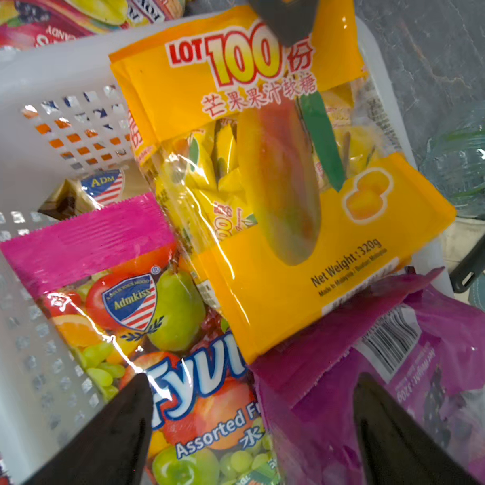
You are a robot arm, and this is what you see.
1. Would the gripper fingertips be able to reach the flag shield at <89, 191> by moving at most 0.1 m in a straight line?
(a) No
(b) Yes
(a)
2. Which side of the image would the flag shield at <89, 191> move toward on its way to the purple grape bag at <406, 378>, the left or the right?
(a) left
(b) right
(b)
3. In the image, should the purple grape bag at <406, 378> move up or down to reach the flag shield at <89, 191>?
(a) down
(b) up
(b)
